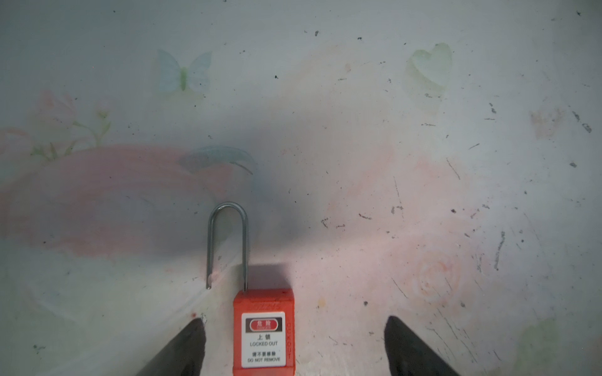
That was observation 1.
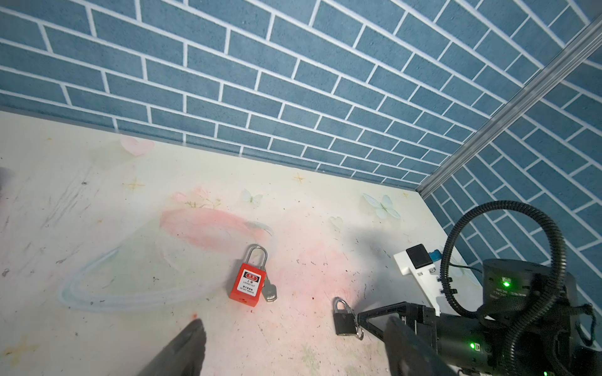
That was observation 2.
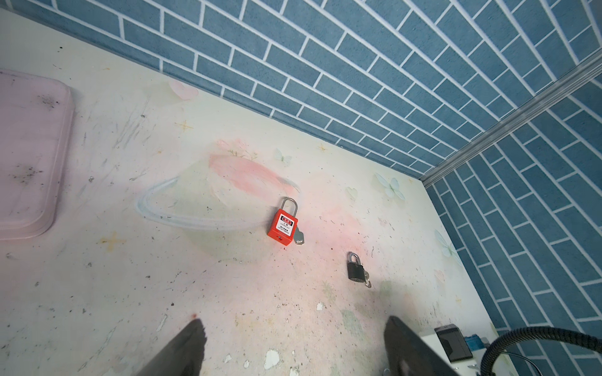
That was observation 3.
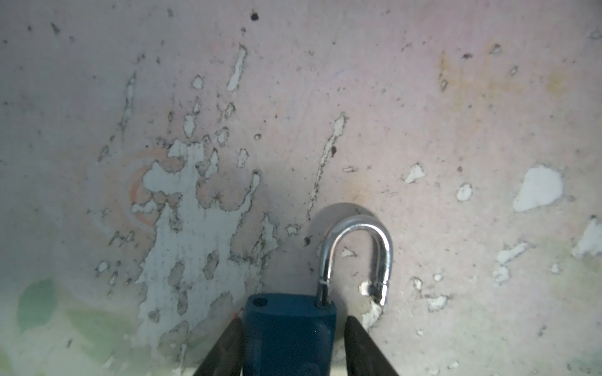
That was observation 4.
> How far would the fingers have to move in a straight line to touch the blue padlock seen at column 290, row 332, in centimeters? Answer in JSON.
{"result_cm": 1.2}
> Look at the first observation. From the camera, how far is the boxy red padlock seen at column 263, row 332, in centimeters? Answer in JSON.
{"result_cm": 13.3}
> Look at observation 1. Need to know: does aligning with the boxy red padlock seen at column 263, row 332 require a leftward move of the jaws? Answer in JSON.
{"result": true}
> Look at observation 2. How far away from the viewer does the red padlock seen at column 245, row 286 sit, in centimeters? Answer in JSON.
{"result_cm": 29.7}
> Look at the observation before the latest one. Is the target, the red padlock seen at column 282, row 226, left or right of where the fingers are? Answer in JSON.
{"result": "left"}
